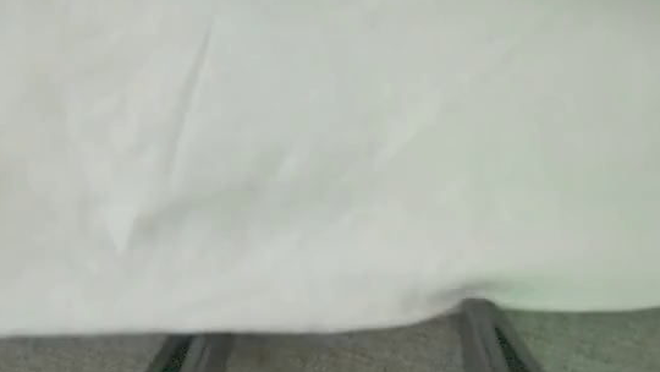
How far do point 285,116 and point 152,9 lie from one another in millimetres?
29

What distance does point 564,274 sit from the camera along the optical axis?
10.1 centimetres

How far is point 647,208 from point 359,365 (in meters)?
0.058

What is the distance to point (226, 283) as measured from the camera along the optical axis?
9.7 centimetres

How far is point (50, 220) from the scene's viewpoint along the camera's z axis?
0.097 metres

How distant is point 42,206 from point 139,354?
0.028 meters

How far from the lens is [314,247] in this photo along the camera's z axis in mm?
99

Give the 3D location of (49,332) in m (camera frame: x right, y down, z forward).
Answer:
(-0.045, 0.023, 0.095)

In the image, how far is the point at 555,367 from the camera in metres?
0.101

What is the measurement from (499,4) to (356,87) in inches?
1.17

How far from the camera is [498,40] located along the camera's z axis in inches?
4.25

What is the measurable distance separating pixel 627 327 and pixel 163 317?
80mm

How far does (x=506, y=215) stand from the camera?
0.334ft

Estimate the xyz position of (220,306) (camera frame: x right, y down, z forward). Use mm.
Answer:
(-18, 20, 96)

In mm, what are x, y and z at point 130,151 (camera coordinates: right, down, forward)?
(-32, -5, 99)

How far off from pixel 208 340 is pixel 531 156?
63 millimetres

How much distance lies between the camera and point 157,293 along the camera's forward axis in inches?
3.78

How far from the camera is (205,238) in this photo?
98 mm
